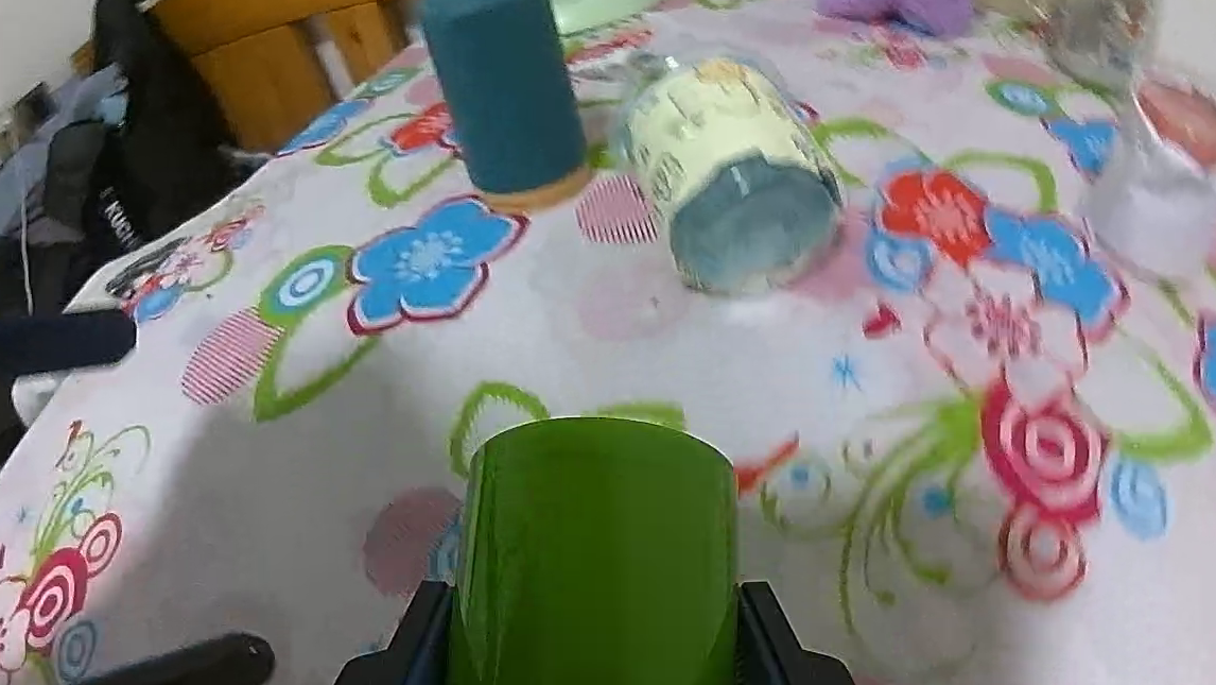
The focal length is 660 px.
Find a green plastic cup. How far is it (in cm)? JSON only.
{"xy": [600, 563], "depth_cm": 9.7}
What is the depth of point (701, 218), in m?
0.197
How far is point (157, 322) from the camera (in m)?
0.307
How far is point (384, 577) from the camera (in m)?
0.188
